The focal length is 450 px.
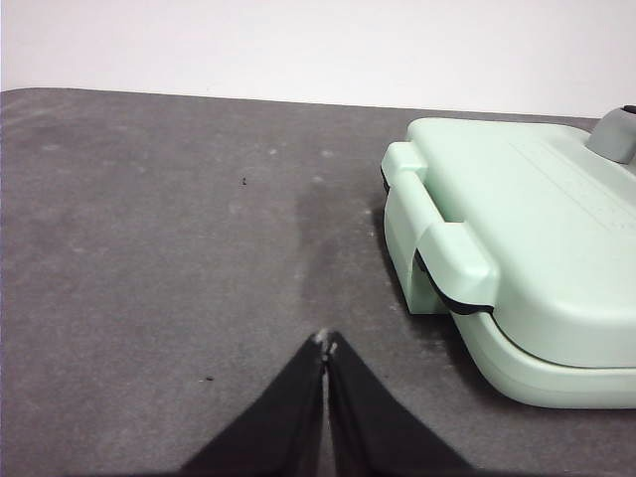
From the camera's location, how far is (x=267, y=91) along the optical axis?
66.5 cm

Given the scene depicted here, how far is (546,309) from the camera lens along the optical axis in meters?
0.194

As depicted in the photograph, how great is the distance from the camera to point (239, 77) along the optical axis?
2.130 ft

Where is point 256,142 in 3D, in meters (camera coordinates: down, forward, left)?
(-0.114, 0.532, 0.081)

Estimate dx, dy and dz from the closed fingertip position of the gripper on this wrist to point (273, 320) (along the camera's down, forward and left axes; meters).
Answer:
(0.023, 0.165, 0.034)

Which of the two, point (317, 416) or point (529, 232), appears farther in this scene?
point (529, 232)

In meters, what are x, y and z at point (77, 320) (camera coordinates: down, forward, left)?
(0.049, 0.273, 0.149)

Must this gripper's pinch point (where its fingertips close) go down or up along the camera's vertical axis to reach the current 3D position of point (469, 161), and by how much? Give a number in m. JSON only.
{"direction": "up", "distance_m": 0.083}

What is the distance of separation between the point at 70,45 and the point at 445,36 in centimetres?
51.5

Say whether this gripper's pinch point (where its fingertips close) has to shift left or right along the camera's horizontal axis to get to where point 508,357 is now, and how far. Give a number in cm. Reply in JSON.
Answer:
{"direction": "right", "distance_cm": 8.4}

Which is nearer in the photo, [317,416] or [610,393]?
[317,416]

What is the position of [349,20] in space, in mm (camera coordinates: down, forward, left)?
(-300, 623, -33)

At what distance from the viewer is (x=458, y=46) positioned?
65.7 cm

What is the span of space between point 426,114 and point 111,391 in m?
0.583

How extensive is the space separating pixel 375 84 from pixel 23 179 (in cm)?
47.2

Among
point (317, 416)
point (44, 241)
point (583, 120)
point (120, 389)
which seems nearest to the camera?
point (317, 416)

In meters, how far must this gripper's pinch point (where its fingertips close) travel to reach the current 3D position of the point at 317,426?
0.023

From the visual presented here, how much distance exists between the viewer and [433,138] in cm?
34.5

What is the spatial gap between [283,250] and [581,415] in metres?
0.220

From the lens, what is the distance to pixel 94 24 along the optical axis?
1.948 feet

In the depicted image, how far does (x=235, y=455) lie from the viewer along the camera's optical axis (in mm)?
70

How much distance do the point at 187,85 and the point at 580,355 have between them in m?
0.610

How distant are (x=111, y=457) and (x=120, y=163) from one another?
32.1 cm

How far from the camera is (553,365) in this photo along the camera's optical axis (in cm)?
20.3

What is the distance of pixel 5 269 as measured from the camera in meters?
0.306

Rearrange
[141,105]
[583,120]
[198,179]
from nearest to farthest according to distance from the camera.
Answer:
[198,179] < [141,105] < [583,120]

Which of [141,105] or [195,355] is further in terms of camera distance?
[141,105]
